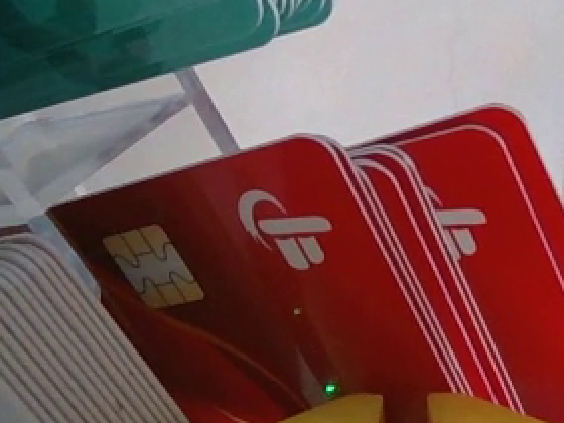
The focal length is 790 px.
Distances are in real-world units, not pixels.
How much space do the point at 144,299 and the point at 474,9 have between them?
210 mm

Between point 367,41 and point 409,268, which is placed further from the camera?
point 367,41

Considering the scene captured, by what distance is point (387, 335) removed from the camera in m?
0.086

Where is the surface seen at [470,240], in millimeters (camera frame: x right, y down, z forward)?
(21, 3, 88)

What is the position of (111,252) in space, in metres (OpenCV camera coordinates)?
(-0.019, 0.005, 0.096)

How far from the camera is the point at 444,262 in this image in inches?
3.36

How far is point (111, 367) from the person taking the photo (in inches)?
3.50

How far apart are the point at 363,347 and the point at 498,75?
8.56 inches

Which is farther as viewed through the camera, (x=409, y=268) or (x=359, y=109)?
(x=359, y=109)

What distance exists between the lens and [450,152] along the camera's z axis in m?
0.084

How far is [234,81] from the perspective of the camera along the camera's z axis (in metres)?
0.210

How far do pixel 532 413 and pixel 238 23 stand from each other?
0.186ft

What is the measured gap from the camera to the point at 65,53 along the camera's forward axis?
0.092 m

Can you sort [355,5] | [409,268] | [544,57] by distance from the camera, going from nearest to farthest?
[409,268] → [355,5] → [544,57]

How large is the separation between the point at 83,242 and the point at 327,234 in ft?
0.102

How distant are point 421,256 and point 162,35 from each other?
37 mm

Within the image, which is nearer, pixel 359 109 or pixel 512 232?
pixel 512 232

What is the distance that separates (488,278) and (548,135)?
23.6 cm

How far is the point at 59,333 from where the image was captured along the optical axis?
0.086m

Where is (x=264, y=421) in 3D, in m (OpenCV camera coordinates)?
(-0.002, 0.026, 0.101)

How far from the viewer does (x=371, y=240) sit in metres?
0.080

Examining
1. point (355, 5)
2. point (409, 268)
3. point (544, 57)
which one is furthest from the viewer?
point (544, 57)

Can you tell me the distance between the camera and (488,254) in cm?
8.8
